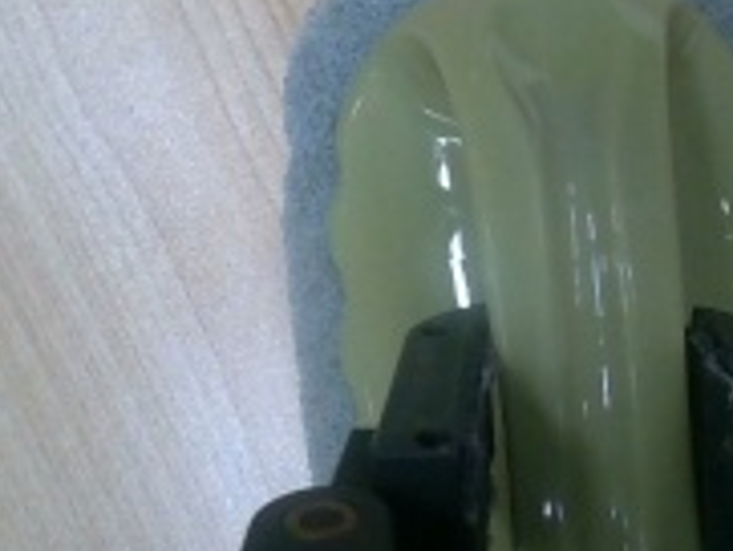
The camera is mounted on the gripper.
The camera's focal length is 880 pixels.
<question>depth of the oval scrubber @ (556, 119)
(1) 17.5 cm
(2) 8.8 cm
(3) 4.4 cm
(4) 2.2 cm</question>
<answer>(2)</answer>
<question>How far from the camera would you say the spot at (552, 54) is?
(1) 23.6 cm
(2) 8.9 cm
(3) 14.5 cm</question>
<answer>(2)</answer>
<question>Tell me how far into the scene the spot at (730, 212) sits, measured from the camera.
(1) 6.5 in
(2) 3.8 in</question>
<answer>(2)</answer>
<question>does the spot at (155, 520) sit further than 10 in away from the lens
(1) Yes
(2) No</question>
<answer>(2)</answer>
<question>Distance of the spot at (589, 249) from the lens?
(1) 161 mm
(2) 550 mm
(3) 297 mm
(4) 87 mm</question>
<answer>(4)</answer>
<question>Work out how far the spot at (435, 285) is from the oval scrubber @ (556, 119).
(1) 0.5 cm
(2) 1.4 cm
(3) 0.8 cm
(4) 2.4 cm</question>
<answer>(4)</answer>
